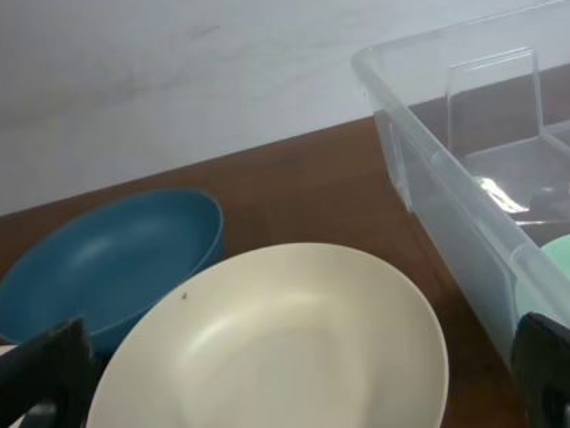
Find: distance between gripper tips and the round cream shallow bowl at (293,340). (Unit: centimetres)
Around 23.1 centimeters to the round cream shallow bowl at (293,340).
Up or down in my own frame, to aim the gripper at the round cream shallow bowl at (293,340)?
To aim directly at the round cream shallow bowl at (293,340), the end effector must shift, in its own frame, down.
